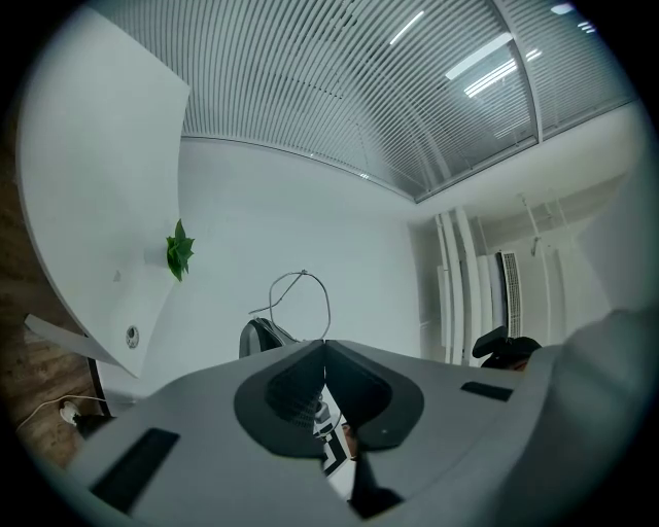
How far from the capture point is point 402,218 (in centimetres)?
140.8

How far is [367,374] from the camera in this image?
0.204ft

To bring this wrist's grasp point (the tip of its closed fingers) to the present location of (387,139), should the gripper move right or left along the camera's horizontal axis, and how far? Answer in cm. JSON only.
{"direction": "right", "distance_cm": 28.9}

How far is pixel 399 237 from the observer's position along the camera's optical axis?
1.370 metres

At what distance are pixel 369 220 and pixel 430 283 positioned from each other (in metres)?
1.078

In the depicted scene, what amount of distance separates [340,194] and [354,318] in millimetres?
866

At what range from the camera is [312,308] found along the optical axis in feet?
2.696

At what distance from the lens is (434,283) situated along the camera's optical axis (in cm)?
161.4

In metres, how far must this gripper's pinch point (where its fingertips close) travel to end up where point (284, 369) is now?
0.056

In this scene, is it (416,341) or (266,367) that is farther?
(416,341)

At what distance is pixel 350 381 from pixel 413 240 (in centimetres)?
170.8

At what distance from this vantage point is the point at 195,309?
53.0cm

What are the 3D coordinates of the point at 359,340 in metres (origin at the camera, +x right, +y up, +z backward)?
(0.198, -0.504, -0.944)

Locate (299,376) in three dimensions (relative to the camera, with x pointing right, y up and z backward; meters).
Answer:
(-0.016, -0.060, -0.070)

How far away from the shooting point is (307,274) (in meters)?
0.836

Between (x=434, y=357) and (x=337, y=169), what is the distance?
2.044m

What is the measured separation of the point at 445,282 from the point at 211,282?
5.574 ft

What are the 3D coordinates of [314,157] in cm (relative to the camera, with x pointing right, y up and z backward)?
(-7.9, 55.9, -72.9)

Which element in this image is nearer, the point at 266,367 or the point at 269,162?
the point at 266,367

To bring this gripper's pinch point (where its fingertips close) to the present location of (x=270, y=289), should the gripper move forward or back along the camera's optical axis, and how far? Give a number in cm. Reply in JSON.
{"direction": "forward", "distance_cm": 60.0}

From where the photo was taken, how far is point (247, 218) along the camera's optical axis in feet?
2.352

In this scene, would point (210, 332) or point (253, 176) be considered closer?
point (210, 332)

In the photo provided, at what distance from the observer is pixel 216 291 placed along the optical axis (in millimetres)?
596

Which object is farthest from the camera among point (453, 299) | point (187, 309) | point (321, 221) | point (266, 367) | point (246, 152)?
point (453, 299)

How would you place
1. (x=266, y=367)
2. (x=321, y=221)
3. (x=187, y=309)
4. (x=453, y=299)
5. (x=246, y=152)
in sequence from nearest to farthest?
1. (x=266, y=367)
2. (x=187, y=309)
3. (x=246, y=152)
4. (x=321, y=221)
5. (x=453, y=299)

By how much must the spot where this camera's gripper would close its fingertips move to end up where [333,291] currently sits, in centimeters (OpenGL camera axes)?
(1.3, -11.6, -79.7)

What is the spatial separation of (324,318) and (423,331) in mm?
1166
